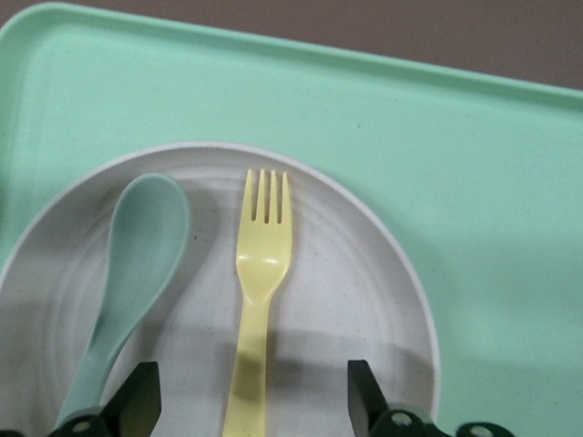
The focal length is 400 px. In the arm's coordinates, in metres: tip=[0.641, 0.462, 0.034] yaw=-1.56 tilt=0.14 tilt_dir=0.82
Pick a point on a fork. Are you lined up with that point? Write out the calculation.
Fork: pixel (254, 341)
Where the gripper would land: (259, 360)
Gap right in the image ≈ -0.002 m
Gap up in the image ≈ 0.009 m
Image right, in the arm's axes = (cos(yaw), sin(yaw)) = (cos(-1.56), sin(-1.56)) = (0.011, -1.000)
Image up, in the arm's axes = (-sin(yaw), cos(yaw)) = (1.000, 0.011)
Move = gap right × image right + gap up × image up = -0.002 × (0.011, -1.000) + 0.009 × (1.000, 0.011) = (0.009, 0.002) m
New position = tip + move = (0.641, 0.462) + (0.009, 0.002) = (0.650, 0.464) m
Distance to move = √(0.009² + 0.002²) = 0.009 m
Lined up (within 0.02 m)? 0.009 < 0.02, so yes
